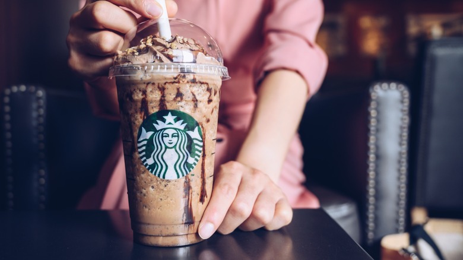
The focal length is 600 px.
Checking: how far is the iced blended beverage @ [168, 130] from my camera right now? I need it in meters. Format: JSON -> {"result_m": 0.497}
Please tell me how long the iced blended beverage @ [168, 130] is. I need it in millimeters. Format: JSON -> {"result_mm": 191}
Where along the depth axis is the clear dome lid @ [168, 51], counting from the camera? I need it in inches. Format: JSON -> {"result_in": 19.8}
